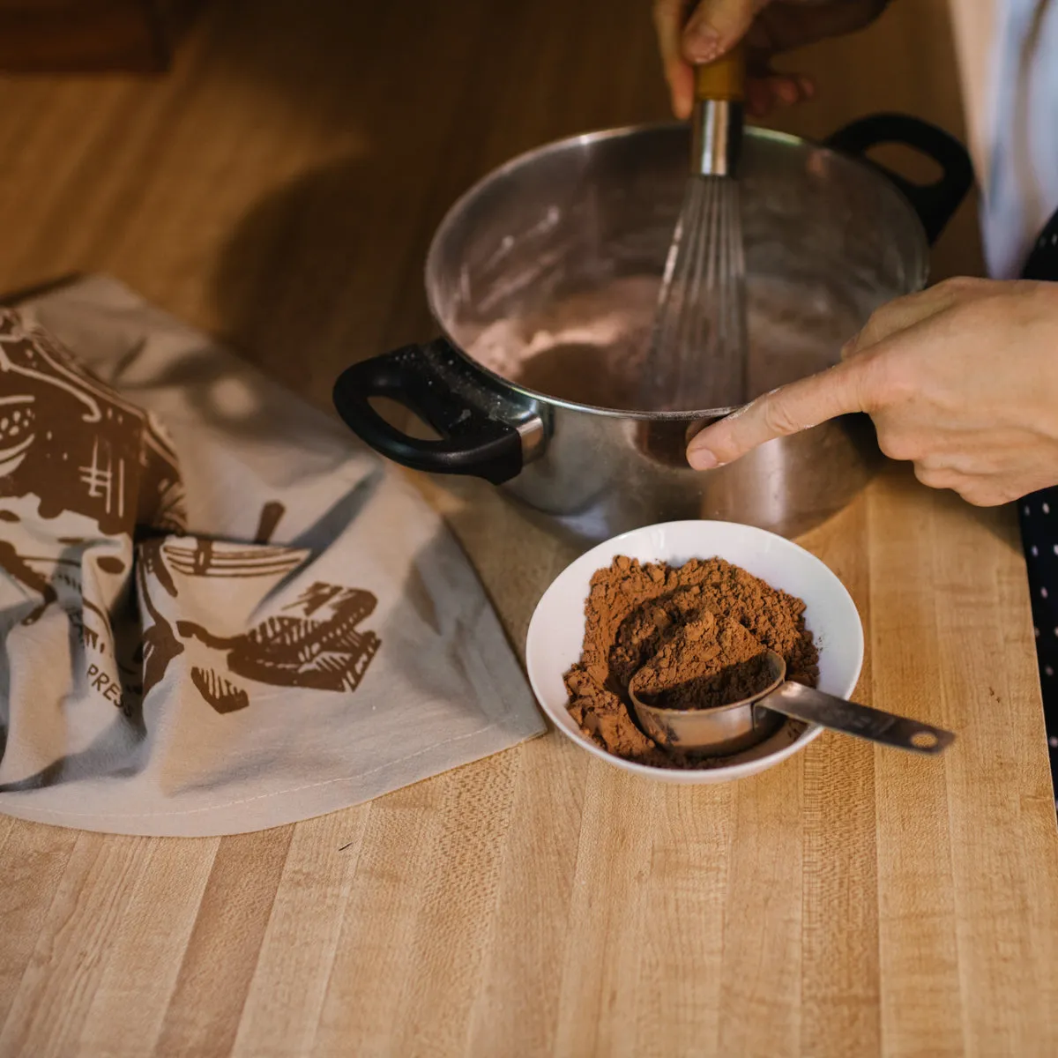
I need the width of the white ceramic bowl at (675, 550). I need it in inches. 5.3 inches.
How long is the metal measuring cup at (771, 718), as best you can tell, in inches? 4.9 inches.
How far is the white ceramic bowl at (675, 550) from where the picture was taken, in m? 0.760 metres.
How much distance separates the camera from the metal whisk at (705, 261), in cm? 87.8 centimetres.
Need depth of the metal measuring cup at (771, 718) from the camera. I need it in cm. 71.4 centimetres.
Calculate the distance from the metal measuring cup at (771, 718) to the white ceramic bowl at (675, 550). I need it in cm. 8.7 centimetres.
